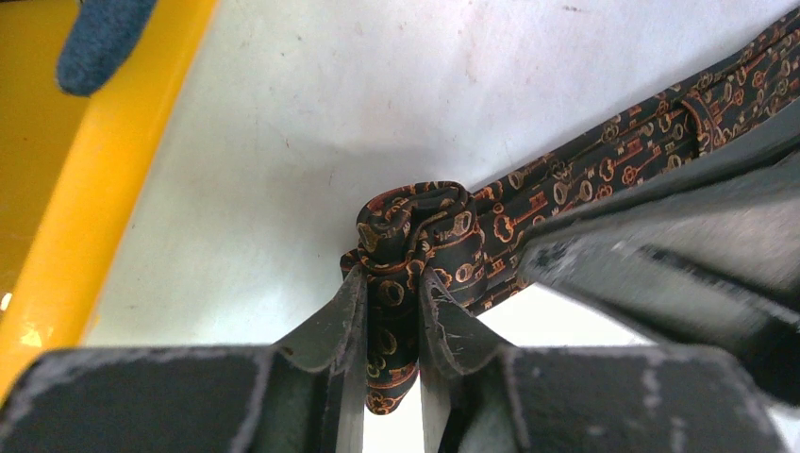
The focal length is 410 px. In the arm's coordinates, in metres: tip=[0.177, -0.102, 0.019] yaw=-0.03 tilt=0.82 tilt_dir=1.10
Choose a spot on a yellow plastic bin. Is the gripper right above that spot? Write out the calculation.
Yellow plastic bin: pixel (78, 143)
Spot straight below the gripper: (396, 275)
Offset right in the picture ≈ -0.093 m
Offset up in the picture ≈ 0.046 m
Picture right, in the arm's axes = (cos(yaw), sin(yaw)) = (cos(-0.03), sin(-0.03)) = (1.000, -0.030)
Picture up, in the arm's axes = (-sin(yaw), cos(yaw)) = (0.030, 1.000)
Move = offset right · picture right + offset up · picture up = -0.093 · (1.000, -0.030) + 0.046 · (0.030, 1.000) = (-0.092, 0.049) m
Target = tip + move = (0.177, -0.102) + (-0.092, 0.049) = (0.085, -0.053) m
Length of the move = √((-0.092)² + 0.049²) = 0.104 m
Lined up (within 0.02 m)? 0.104 ≥ 0.02, so no
